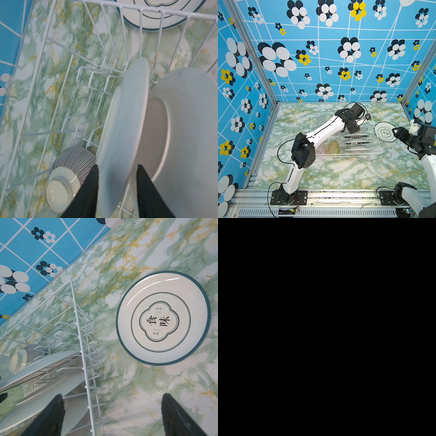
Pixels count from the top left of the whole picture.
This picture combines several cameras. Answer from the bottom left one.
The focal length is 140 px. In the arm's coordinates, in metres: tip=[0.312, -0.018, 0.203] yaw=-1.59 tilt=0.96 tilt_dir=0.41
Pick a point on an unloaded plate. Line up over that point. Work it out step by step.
Unloaded plate: pixel (163, 318)
Going straight down, the gripper lands at: (166, 387)
Gap right in the picture ≈ 0.011 m, ignoring height (the point only appears left of the landing spot because of the viewpoint)
Gap up in the picture ≈ 0.117 m
Picture right, in the arm's axes = (cos(yaw), sin(yaw)) = (cos(-1.59), sin(-1.59)) = (-0.019, -1.000)
Picture up, in the arm's axes = (-sin(yaw), cos(yaw)) = (1.000, -0.019)
Move = gap right × picture right + gap up × picture up = 0.011 × (-0.019, -1.000) + 0.117 × (1.000, -0.019) = (0.117, -0.013) m
New position = tip + move = (0.312, -0.018) + (0.117, -0.013) = (0.429, -0.031) m
Distance to move = √(0.117² + (-0.013)²) = 0.118 m
Lined up already (within 0.02 m)? 0.118 ≥ 0.02, so no
